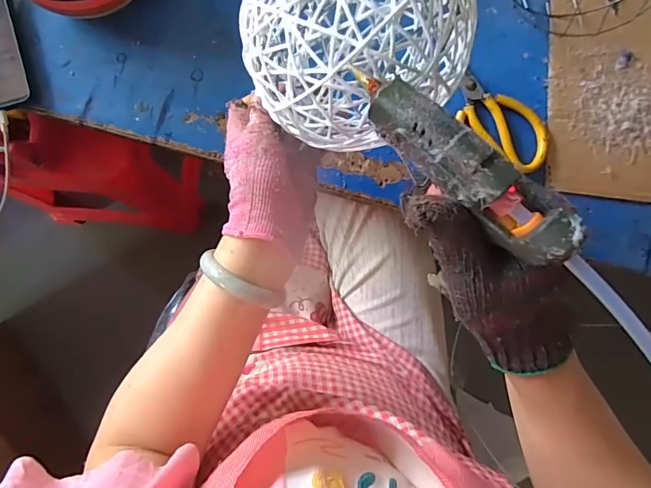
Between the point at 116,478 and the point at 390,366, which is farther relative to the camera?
the point at 390,366

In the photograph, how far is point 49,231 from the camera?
98.9cm

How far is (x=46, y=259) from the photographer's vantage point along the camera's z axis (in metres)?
0.99

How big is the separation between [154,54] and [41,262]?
814 mm

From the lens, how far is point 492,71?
49.0 centimetres

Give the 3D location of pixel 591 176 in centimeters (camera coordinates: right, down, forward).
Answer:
(28.2, -7.7, 49.4)

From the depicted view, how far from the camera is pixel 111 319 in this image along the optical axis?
966 mm

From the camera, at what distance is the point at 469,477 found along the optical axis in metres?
0.29

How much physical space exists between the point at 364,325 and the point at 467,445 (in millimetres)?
164

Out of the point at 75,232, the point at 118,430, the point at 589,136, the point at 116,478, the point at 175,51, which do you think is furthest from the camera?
the point at 75,232

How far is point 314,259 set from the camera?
0.56 meters

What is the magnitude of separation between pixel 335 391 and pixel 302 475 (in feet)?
0.58

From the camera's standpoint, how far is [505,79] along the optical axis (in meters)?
0.49

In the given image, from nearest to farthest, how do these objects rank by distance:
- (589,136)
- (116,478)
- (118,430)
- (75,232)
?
(116,478) → (118,430) → (589,136) → (75,232)

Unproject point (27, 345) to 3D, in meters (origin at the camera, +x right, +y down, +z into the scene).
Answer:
(-0.700, 0.236, 0.927)

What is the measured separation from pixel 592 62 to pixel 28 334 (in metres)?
1.18

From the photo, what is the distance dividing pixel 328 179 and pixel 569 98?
0.28 m

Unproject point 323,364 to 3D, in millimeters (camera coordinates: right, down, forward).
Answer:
(-6, 120, 448)

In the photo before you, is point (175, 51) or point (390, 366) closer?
point (175, 51)

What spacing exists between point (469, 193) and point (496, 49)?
1.172 ft

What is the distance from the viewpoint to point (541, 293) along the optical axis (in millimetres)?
252

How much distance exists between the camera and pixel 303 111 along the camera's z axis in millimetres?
264
